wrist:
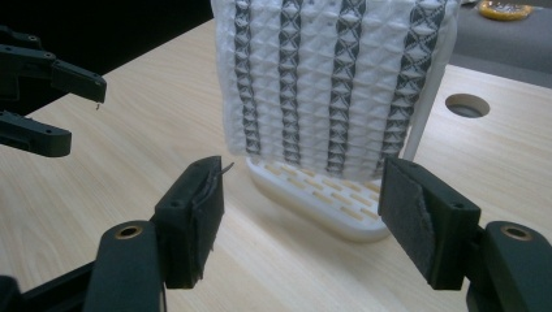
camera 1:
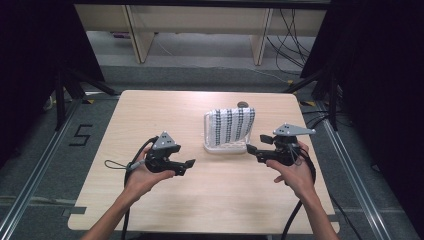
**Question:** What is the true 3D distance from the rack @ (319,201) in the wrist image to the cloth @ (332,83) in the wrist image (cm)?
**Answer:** 11.7

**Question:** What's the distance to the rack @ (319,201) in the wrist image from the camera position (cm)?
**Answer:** 26.0

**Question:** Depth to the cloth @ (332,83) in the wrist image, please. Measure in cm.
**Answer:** 18.4

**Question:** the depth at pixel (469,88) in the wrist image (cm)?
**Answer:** 37.5

